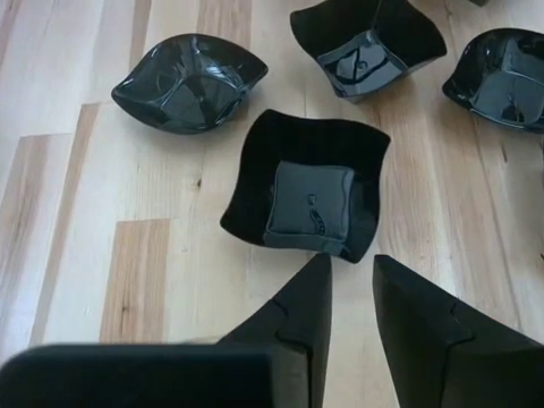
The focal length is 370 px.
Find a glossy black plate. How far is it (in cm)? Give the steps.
Location: (525, 79)
Edges: (505, 125), (543, 34)
Apparent size = sqrt((543 - 505)^2 + (125 - 34)^2) = 99 px
Real size ≈ 6.9 cm
Distance = focal length * real size / apparent size = 370 * 6.9 / 99 = 25.8 cm
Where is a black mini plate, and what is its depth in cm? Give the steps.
Location: (189, 83)
Edges: (150, 125), (230, 41)
Apparent size = sqrt((230 - 150)^2 + (125 - 41)^2) = 116 px
Real size ≈ 8.3 cm
Distance = focal length * real size / apparent size = 370 * 8.3 / 116 = 26.5 cm
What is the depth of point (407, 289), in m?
0.08
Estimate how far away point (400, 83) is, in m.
0.28
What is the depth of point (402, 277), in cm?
8.8
